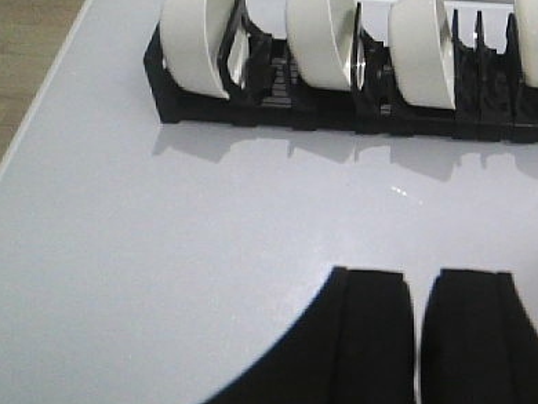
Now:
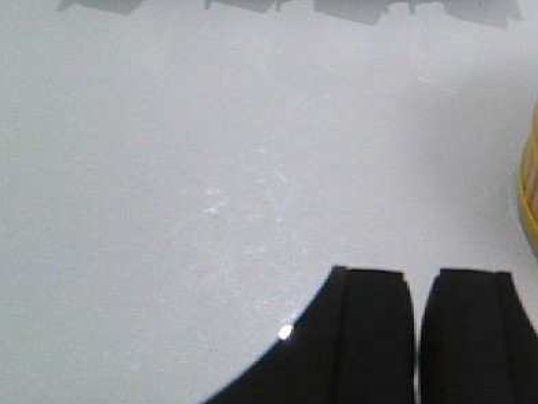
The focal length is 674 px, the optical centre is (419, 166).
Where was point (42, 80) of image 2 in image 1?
[139, 243]
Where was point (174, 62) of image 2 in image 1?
[258, 224]
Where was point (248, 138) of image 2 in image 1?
hidden
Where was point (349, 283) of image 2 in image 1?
on the gripper
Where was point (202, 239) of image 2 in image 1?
out of view
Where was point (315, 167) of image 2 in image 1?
hidden
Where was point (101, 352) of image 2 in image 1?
out of view
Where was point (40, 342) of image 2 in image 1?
out of view
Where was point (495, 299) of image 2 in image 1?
on the gripper
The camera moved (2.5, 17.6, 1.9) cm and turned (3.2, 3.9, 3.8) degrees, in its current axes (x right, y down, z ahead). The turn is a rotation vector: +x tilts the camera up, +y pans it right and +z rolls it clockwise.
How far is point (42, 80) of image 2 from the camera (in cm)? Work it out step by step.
Same point in image 1: (139, 243)
Lens distortion: small
Corrected for the turn = (139, 243) rotated by (-3.2, -3.9, -3.8) degrees = (88, 305)
Disparity in y = 305 - 80 = 225 px
Pixels from centre = 305 - 166 = 139 px
Depth = (focal length · move down - pixels from centre · move ahead) / disparity = (674 · 17.6 - 139 · 1.9) / 225 = (11862.4 - 264.1) / 225 = 11598.3 / 225 = 51.5 cm
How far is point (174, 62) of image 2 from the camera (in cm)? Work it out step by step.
Same point in image 1: (258, 224)
Lens distortion: small
Corrected for the turn = (258, 224) rotated by (-3.2, -3.9, -3.8) degrees = (213, 276)
Disparity in y = 276 - 62 = 214 px
Pixels from centre = 276 - 166 = 110 px
Depth = (focal length · move down - pixels from centre · move ahead) / disparity = (674 · 17.6 - 110 · 1.9) / 214 = (11862.4 - 209) / 214 = 11653.4 / 214 = 54.5 cm
